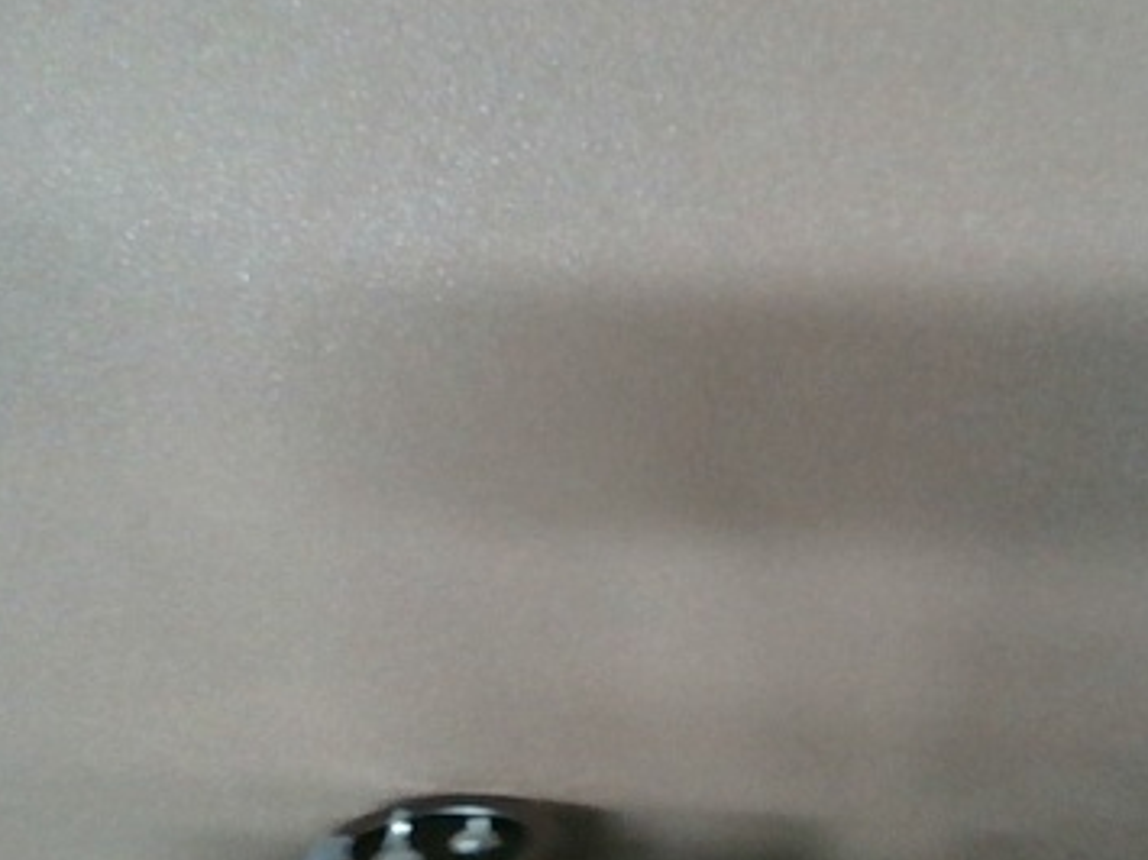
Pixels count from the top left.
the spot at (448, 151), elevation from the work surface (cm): 0.0
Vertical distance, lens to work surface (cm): 15.8
